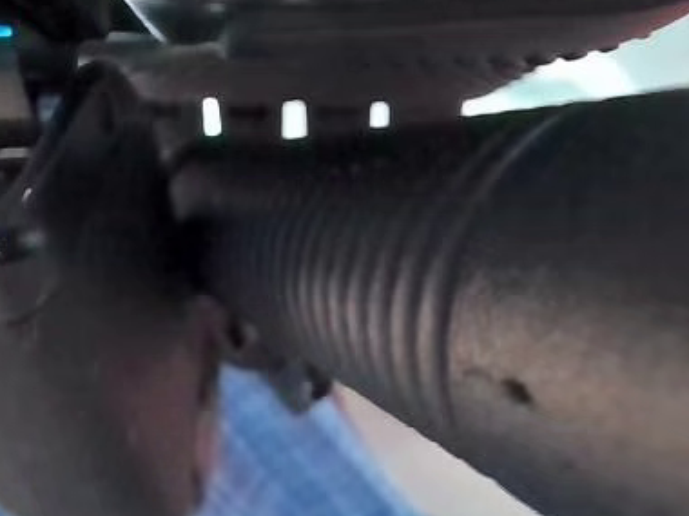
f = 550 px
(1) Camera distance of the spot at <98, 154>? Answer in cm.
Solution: 5.9 cm
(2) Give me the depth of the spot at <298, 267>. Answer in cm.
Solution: 6.3 cm
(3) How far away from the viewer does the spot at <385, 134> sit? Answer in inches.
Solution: 2.6 in
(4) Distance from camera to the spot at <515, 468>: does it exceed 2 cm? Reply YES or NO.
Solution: YES
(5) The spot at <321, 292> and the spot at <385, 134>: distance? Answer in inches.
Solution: 0.8 in
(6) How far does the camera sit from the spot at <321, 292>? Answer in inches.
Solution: 2.4 in
